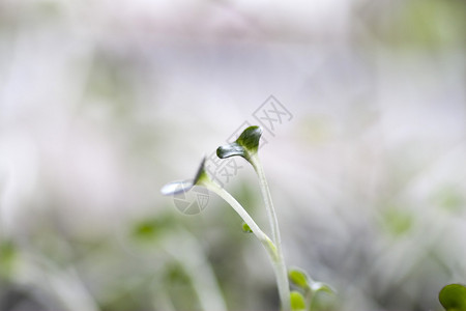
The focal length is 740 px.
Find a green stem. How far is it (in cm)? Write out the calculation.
Pixel: (244, 218)
Opposite edges: (209, 180), (277, 259)
Size in the image = √((277 - 209)² + (259 - 180)²) = 104 px
Actual size ≈ 2.0 cm
Depth = focal length · actual size / size in the image = 740 · 2.0 / 104 = 14.2 cm
